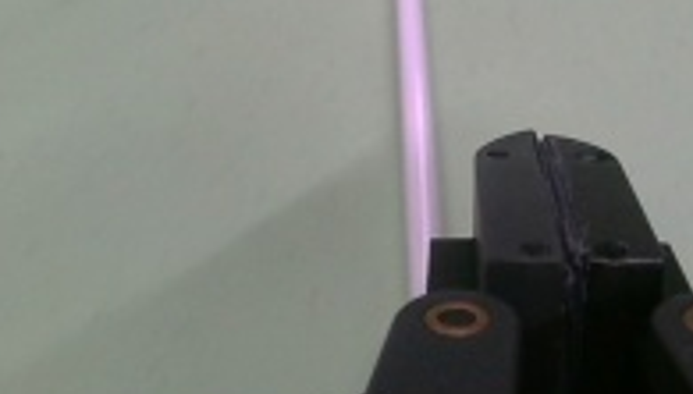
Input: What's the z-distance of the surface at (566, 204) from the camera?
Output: 3.3in
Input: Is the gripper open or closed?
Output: It looks closed.
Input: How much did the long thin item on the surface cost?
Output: The photo can't show that.
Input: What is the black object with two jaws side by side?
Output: It is the robot's gripper.
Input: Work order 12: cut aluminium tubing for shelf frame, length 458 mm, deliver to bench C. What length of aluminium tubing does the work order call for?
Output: The work order calls for a length of 458 mm.
